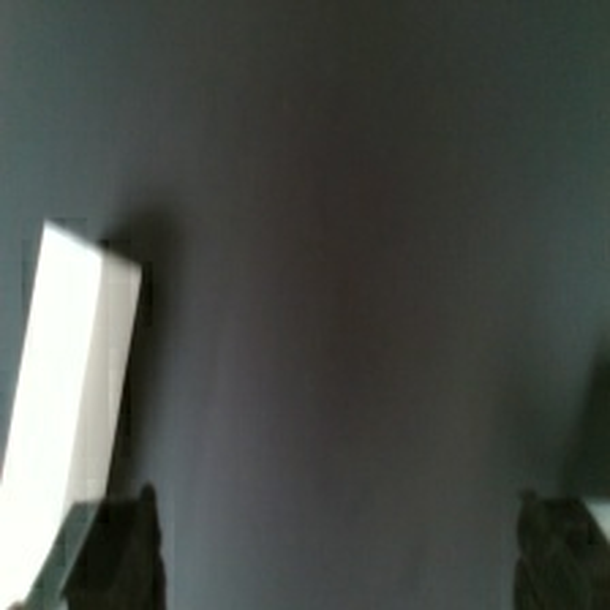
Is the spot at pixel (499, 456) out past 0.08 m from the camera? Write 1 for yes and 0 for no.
1
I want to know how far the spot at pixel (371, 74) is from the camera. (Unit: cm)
About 17.1 cm
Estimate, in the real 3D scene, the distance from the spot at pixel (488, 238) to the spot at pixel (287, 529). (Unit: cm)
About 10.2 cm
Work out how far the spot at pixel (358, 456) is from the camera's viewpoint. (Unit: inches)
About 6.7 in
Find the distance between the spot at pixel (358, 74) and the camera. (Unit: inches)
About 6.7 in
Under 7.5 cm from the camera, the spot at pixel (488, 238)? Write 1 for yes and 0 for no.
0
